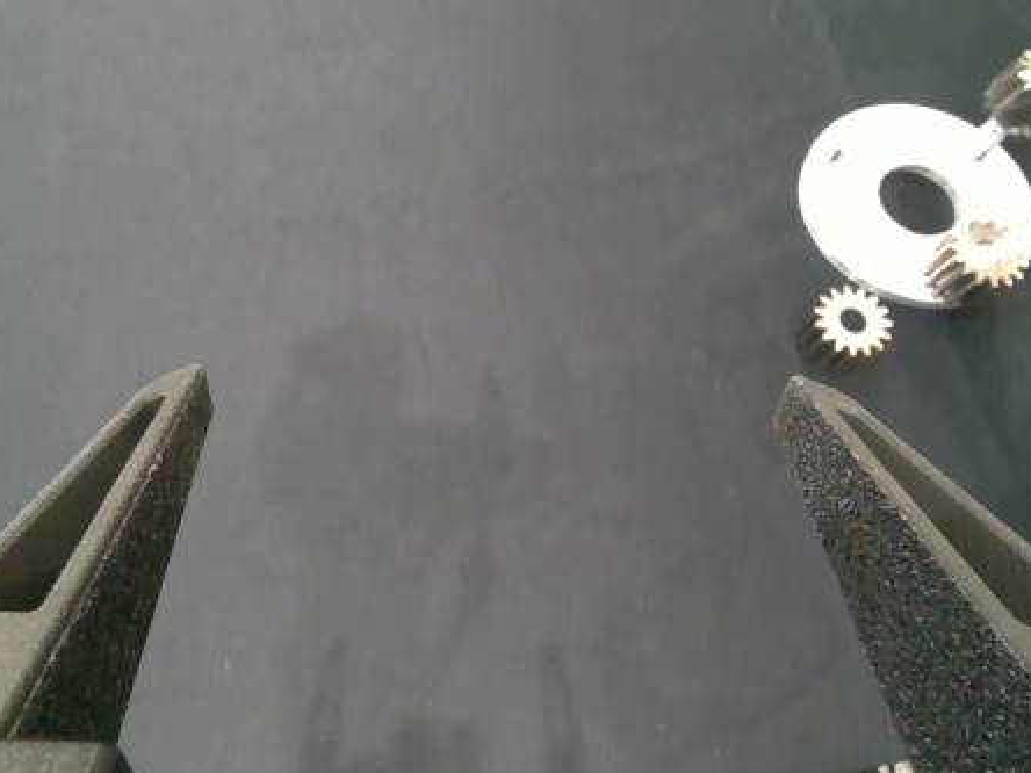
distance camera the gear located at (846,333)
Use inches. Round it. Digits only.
16

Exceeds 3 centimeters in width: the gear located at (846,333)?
Yes.

